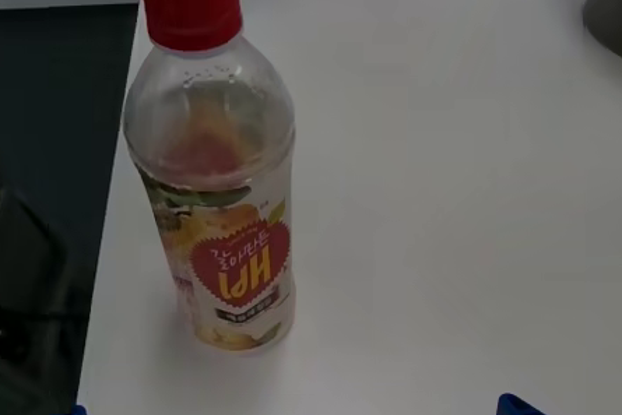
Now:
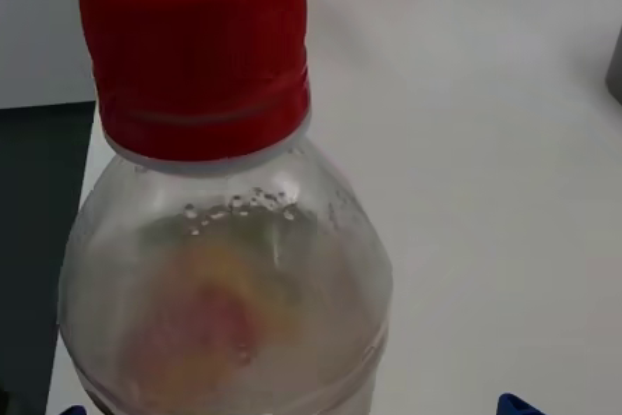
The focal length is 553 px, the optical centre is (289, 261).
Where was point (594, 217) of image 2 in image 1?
[531, 125]
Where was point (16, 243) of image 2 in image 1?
[59, 141]
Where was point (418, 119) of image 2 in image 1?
[405, 37]
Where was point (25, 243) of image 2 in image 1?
[68, 141]
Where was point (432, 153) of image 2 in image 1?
[410, 66]
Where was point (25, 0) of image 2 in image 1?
out of view
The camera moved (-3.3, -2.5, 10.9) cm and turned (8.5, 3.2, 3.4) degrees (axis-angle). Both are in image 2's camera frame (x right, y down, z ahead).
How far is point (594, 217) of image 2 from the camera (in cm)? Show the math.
Same point in image 1: (531, 125)
Lens distortion: small
Without the rotation = (531, 125) rotated by (-8.5, -3.2, -3.4) degrees = (484, 199)
Parallax in x = 484 - 594 = -110 px
Pixels from centre = 484 - 289 = 195 px
Depth = (focal length * move right - pixels from centre * move ahead) / parallax = (553 * (-3.3) - 195 * 10.9) / (-110) = (-1824.9 - 2125.5) / (-110) = -3950.4 / (-110) = 35.9 cm
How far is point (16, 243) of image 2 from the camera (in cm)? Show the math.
Same point in image 1: (59, 141)
Lens distortion: small
Without the rotation = (59, 141) rotated by (-8.5, -3.2, -3.4) degrees = (22, 238)
Parallax in x = 22 - 16 = 6 px, too small to triangulate
Depth: about 142.0 cm
